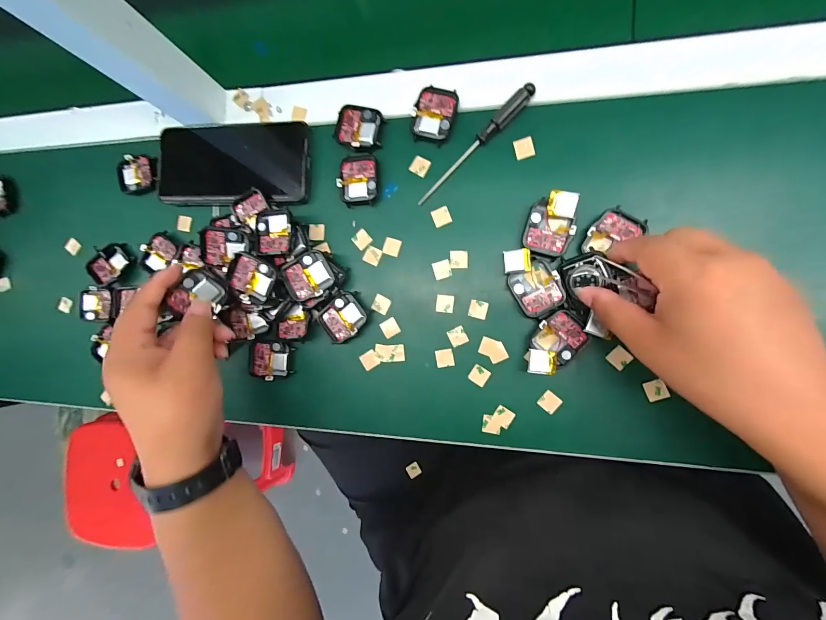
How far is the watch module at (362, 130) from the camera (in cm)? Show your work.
Edges: (335, 127), (381, 127)
Actual size across the view ≈ 4.3 cm
Size in pixels = 381 - 335 = 46 px
Focal length ≈ 350 px
Depth = focal length × actual size / size in pixels = 350 × 4.3 / 46 = 32.7 cm
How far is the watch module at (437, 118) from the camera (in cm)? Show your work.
Edges: (441, 88), (429, 141)
Actual size across the view ≈ 4.9 cm
Size in pixels = √((441 - 429)² + (141 - 88)²) = 54 px
Depth = focal length × actual size / size in pixels = 350 × 4.9 / 54 = 31.8 cm
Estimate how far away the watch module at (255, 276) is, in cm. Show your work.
Edges: (251, 254), (251, 306)
Actual size across the view ≈ 4.6 cm
Size in pixels = 306 - 254 = 52 px
Depth = focal length × actual size / size in pixels = 350 × 4.6 / 52 = 31.0 cm
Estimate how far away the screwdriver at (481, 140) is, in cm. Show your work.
Edges: (534, 86), (418, 202)
Actual size across the view ≈ 14.3 cm
Size in pixels = √((534 - 418)² + (202 - 86)²) = 164 px
Depth = focal length × actual size / size in pixels = 350 × 14.3 / 164 = 30.5 cm
